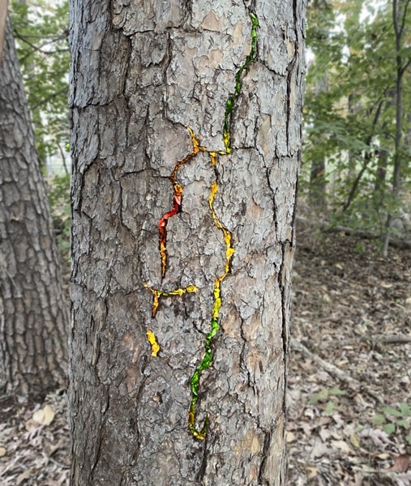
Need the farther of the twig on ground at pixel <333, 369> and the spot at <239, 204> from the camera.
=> the twig on ground at pixel <333, 369>
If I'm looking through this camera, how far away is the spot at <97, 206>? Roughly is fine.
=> 78 cm
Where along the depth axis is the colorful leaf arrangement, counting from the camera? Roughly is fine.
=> 76 cm
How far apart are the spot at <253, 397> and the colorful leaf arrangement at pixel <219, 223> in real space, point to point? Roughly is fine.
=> 28 cm
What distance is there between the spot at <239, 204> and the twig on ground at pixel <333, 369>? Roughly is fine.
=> 95 cm
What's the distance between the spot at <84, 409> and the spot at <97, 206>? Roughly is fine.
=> 32 cm
